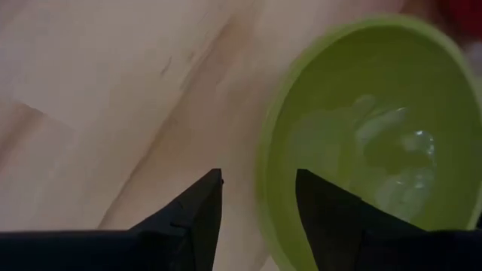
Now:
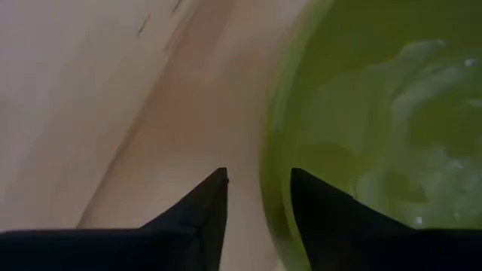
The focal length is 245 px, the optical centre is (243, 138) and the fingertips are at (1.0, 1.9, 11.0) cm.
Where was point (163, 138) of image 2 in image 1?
[175, 155]
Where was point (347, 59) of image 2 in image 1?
[320, 100]
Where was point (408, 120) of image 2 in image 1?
[365, 147]
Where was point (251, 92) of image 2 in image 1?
[247, 120]
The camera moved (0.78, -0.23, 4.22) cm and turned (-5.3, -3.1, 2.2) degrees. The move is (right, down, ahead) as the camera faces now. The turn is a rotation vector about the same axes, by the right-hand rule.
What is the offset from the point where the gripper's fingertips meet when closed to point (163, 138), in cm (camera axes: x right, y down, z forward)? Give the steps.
Same point in image 1: (175, 155)
Lens distortion: small
Without the rotation = (175, 155) rotated by (5.3, 3.1, -2.2) degrees = (189, 135)
Parallax in x = 189 - 163 = 26 px
Pixels from centre = 189 - 243 = -54 px
Depth = (focal length * move right - pixels from centre * move ahead) / parallax = (245 * 0.78 - (-54) * 4.22) / 26 = (191.1 - (-227.88)) / 26 = 418.98 / 26 = 16.1 cm
Right of the camera = (x - centre x) * depth / focal length = (163 - 243) * 16.1 / 245 = -5.3 cm
Down from the camera = (y - centre y) * depth / focal length = (138 - 138) * 16.1 / 245 = 0.0 cm
Offset = (right, down, depth) - fingertips = (-5.3, 0.0, 16.1) - (1.0, 1.9, 11.0) = (-6.3, -1.9, 5.1) cm
Between the fingers? no
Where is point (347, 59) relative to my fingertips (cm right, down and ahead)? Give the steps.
Same point in image 1: (320, 100)
Lens distortion: small, but there's too little parallax to triangulate reliably
Estimated depth: about 14.2 cm
Right of the camera = (x - centre x) * depth / focal length = (347 - 243) * 14.2 / 245 = 6.0 cm
Down from the camera = (y - centre y) * depth / focal length = (59 - 138) * 14.2 / 245 = -4.6 cm
Offset = (right, down, depth) - fingertips = (6.0, -4.6, 14.2) - (1.0, 1.9, 11.0) = (5.0, -6.5, 3.2) cm
Between the fingers? no
